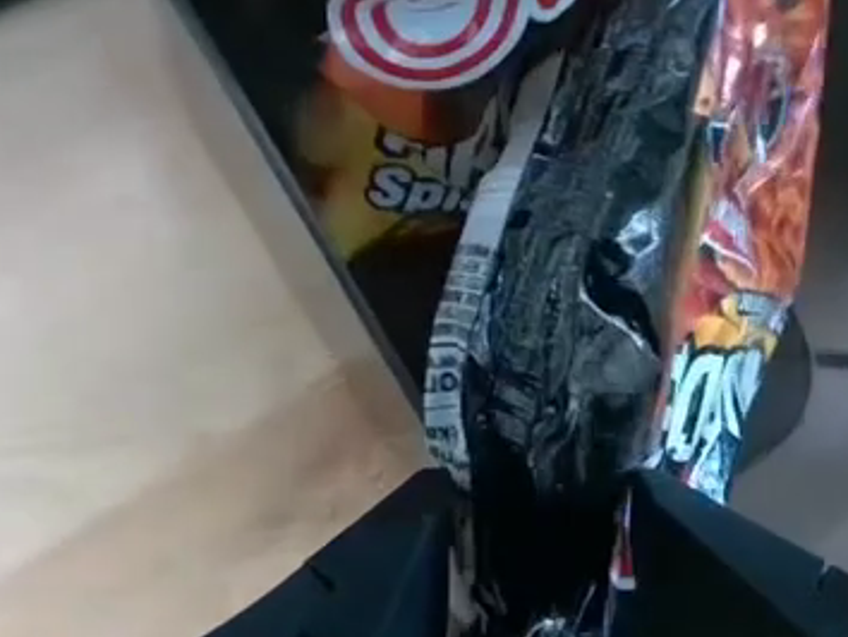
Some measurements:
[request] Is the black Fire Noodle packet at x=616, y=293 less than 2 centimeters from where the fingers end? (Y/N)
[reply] N
